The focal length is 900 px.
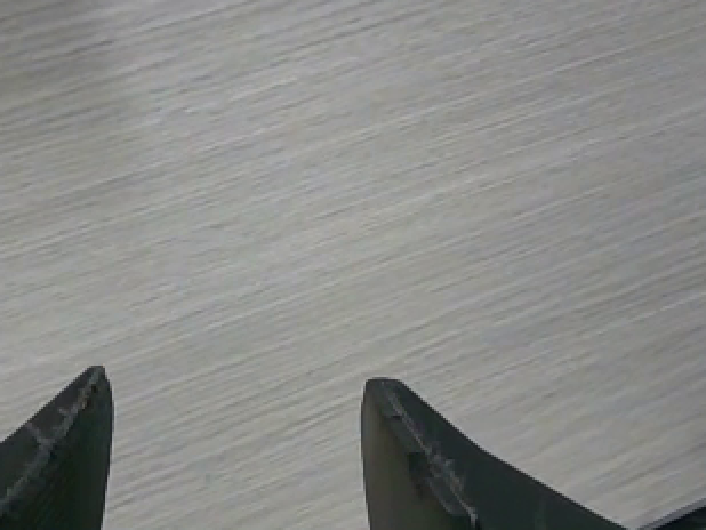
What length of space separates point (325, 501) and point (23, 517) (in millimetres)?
276

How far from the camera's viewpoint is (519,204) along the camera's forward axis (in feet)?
1.122

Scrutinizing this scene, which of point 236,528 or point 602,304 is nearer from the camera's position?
point 236,528

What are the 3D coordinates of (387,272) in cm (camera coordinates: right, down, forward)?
(1.2, 0.3, 32.6)

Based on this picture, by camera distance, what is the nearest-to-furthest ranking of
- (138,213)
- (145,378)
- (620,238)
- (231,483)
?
(138,213) < (145,378) < (231,483) < (620,238)

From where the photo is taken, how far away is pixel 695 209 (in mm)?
382

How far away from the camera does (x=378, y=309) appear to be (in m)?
0.330

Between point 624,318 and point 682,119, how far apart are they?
8.4cm

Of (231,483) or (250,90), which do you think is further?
(231,483)

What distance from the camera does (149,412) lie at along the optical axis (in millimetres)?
304

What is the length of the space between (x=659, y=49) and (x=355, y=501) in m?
0.207

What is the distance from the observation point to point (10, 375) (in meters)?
0.277

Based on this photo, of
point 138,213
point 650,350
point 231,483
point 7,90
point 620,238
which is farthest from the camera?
point 650,350

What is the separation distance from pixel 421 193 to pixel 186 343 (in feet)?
0.321

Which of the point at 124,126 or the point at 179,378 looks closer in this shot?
the point at 124,126

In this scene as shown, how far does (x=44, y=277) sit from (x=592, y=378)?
23.4cm

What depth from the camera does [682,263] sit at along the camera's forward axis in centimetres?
39.0

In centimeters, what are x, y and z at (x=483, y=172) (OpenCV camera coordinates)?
(4.6, -3.3, 33.0)

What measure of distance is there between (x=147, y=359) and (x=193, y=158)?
0.070 m

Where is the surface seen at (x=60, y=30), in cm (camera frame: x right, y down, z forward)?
(-8.3, -6.7, 24.9)

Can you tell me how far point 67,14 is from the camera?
0.816 feet

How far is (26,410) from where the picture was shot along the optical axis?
0.283m

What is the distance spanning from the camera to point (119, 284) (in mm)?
283
